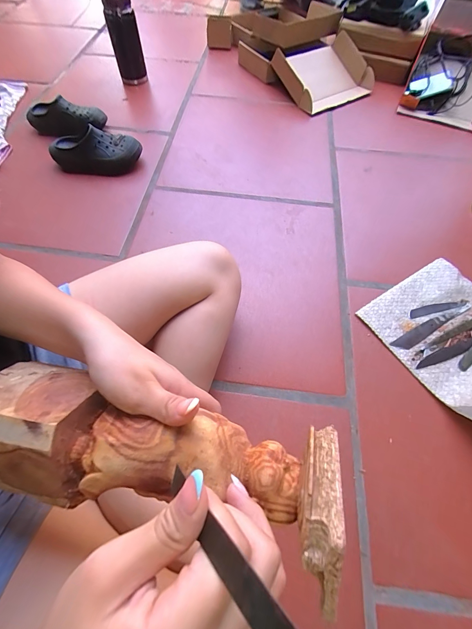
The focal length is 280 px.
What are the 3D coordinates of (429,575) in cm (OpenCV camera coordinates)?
(27.6, 37.3, 42.6)

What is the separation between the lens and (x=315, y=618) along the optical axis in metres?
0.39

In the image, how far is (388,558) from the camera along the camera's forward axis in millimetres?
433

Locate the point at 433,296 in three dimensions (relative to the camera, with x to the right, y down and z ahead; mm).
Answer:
(441, -41, 636)

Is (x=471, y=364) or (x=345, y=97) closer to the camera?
(x=471, y=364)

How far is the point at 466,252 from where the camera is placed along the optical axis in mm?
767

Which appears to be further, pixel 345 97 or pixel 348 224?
pixel 345 97

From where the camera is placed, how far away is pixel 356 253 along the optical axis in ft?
2.37

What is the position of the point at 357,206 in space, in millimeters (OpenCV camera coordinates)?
(334, -300, 772)

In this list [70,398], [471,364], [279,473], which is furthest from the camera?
[471,364]

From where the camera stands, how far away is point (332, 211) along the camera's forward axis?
2.472 feet

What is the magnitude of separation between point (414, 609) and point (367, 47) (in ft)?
5.83

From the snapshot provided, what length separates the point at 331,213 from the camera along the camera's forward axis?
749 millimetres

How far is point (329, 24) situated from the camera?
112.0 centimetres

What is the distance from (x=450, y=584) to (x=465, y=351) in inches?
14.94

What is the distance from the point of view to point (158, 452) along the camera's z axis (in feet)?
0.64

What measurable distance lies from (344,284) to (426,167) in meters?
0.62

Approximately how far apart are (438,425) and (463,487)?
0.09 m

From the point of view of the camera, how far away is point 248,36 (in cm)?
117.0

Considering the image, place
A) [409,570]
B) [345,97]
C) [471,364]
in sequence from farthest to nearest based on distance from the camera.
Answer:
[345,97] > [471,364] > [409,570]

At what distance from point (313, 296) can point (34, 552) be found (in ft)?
1.87

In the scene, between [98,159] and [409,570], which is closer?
[409,570]

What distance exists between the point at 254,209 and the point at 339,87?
2.785 feet
